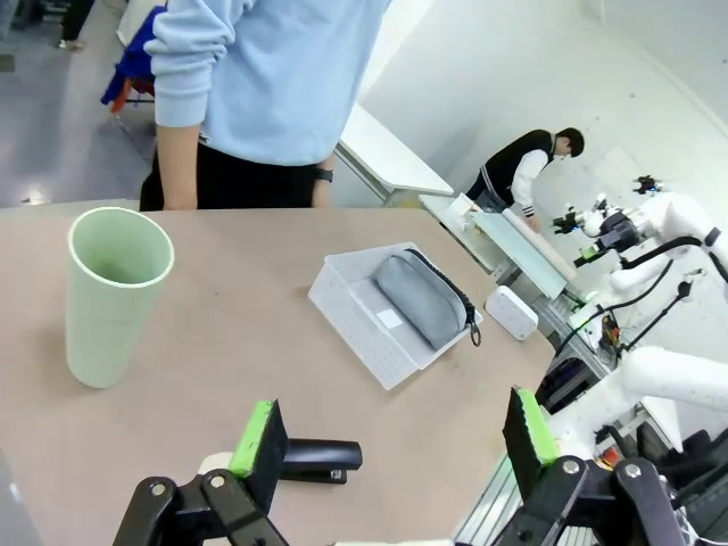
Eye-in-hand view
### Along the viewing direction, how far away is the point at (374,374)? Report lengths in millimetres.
587mm.

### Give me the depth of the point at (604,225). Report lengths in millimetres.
878mm.

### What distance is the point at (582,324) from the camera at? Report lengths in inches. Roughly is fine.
69in.

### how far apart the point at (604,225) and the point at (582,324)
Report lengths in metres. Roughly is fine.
1.03m.

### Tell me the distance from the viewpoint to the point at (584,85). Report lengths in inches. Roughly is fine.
100in.

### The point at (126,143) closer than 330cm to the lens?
Yes.

